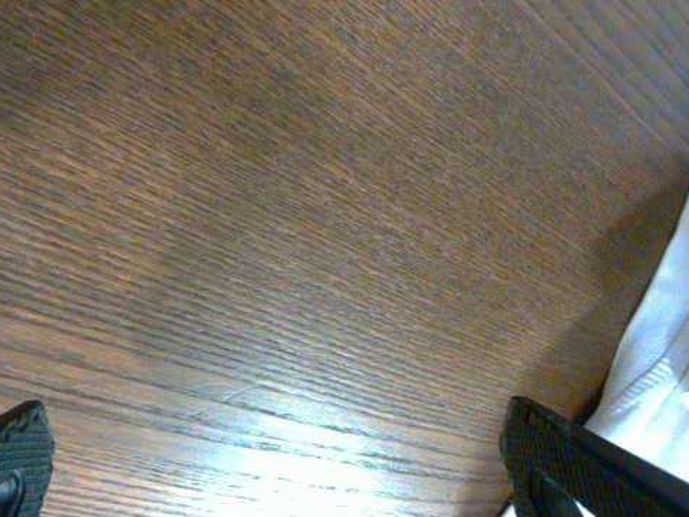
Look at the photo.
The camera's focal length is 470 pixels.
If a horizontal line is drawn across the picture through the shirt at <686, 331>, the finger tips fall below it.
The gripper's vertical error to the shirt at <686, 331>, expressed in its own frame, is 3.7 cm down.
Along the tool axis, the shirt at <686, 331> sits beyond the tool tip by 8.6 cm.
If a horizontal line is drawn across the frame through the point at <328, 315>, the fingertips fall below it.
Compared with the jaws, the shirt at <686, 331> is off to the right.
